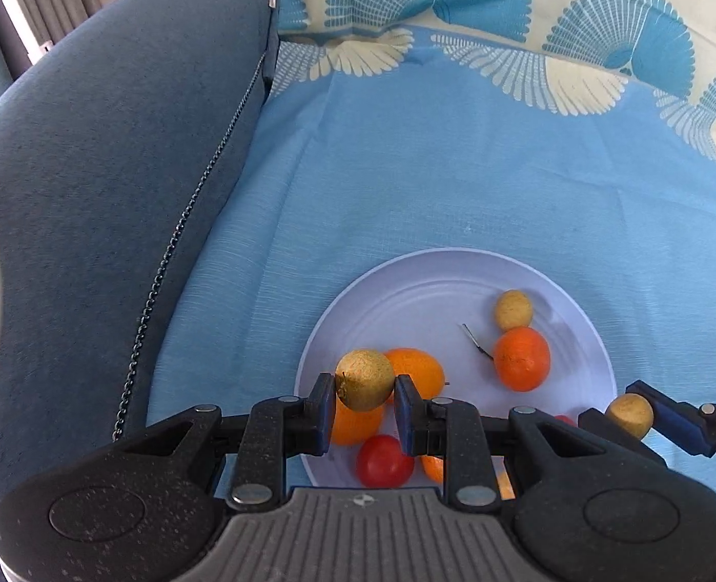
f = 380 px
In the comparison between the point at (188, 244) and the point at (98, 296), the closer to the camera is the point at (98, 296).
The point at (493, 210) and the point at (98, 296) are 286 millimeters apart.
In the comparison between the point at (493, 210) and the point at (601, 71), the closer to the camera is the point at (493, 210).
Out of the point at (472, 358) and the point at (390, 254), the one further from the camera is the point at (390, 254).
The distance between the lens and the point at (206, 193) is 280 millimeters.
